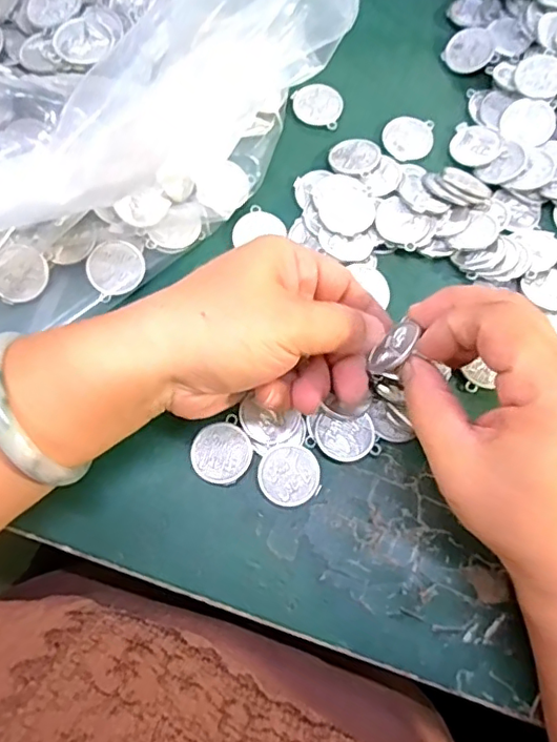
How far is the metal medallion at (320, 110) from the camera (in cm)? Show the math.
Edges: (291, 105), (344, 105)
Real span ≈ 3.2 cm
Apparent span = 344 - 291 = 53 px
Focal length ≈ 590 px
Depth = focal length * real span / apparent span = 590 * 3.2 / 53 = 35.6 cm
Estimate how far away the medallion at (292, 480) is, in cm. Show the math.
Edges: (286, 444), (286, 508)
Real span ≈ 3.1 cm
Apparent span = 508 - 444 = 64 px
Depth = focal length * real span / apparent span = 590 * 3.1 / 64 = 28.6 cm
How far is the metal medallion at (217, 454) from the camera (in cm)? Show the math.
Edges: (193, 470), (248, 437)
Real span ≈ 3.1 cm
Apparent span = sqrt((248 - 193)^2 + (470 - 437)^2) = 64 px
Depth = focal length * real span / apparent span = 590 * 3.1 / 64 = 28.6 cm
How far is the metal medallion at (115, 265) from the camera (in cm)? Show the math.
Edges: (85, 268), (146, 268)
Real span ≈ 3.2 cm
Apparent span = 146 - 85 = 61 px
Depth = focal length * real span / apparent span = 590 * 3.2 / 61 = 31.0 cm
